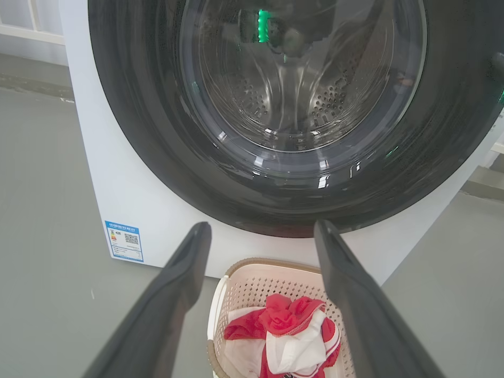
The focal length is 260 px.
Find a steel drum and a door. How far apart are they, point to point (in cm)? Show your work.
Steel drum: at (293, 91), depth ~ 36.9 cm
Door: at (454, 133), depth ~ 31.5 cm
Offset in the image plane ~ 20.4 cm
Depth offset = 36.9 - 31.5 = 5.4 cm
Total distance = sqrt(offset in the image plane**2 + depth offset**2) = sqrt(20.4**2 + 5.4**2) = 21.1 cm
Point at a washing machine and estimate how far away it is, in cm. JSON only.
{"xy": [133, 186], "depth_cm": 44.5}
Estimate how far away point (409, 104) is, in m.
0.324
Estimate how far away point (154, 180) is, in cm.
43.4
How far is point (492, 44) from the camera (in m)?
0.258
